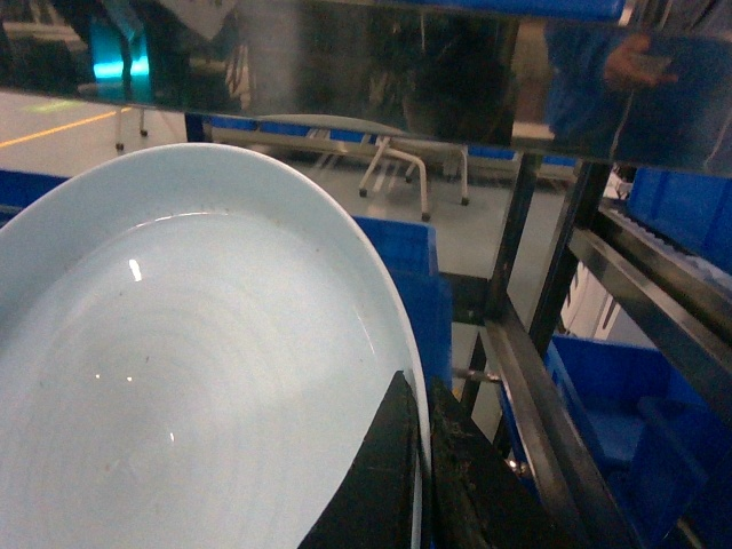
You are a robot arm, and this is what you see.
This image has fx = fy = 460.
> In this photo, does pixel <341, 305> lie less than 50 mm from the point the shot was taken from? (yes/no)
No.
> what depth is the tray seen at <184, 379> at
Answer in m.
Roughly 0.125 m.
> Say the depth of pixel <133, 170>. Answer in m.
Roughly 0.136 m.
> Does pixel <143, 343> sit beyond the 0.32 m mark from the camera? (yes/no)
No.
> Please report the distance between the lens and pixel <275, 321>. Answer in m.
Roughly 0.123 m.
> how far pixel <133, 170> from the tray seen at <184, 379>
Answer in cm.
Roughly 6.4 cm.
